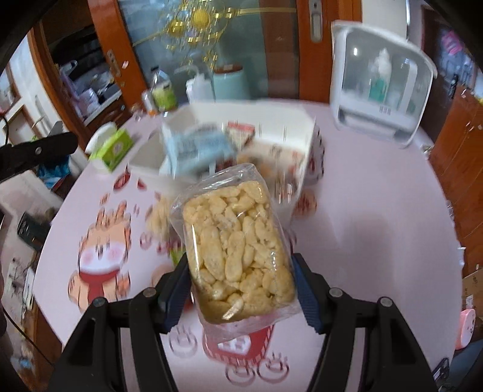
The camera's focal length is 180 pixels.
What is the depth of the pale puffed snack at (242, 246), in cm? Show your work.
Actual size ≈ 5.7 cm
Edge pixels: (188, 264), (282, 234)
Apparent size = sqrt((282 - 188)^2 + (264 - 234)^2) = 99 px
Depth = focal length * actual size / apparent size = 180 * 5.7 / 99 = 10.4 cm
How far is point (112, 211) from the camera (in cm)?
36.0
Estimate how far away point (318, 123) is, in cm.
44.1
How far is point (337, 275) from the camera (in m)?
0.234
